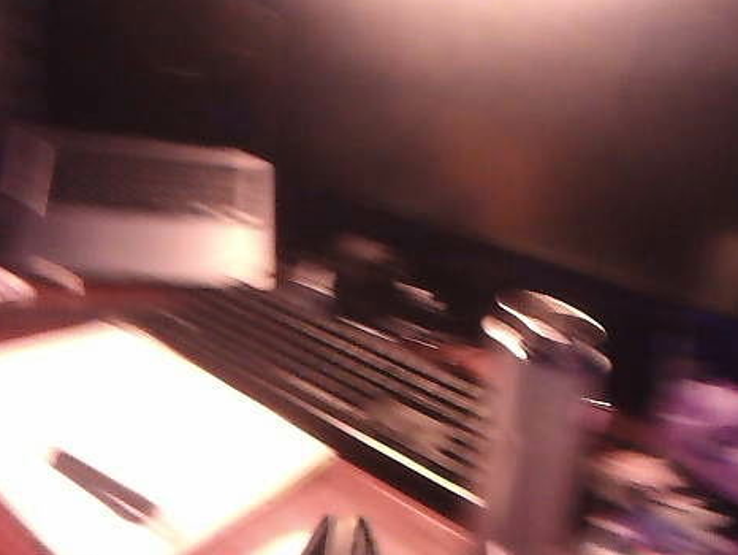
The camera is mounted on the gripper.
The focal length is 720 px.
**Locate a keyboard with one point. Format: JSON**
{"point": [325, 371]}

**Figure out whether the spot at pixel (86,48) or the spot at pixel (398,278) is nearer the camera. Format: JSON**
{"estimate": "spot at pixel (398,278)"}

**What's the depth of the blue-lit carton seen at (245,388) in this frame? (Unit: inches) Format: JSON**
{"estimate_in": null}

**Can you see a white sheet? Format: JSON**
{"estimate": true}

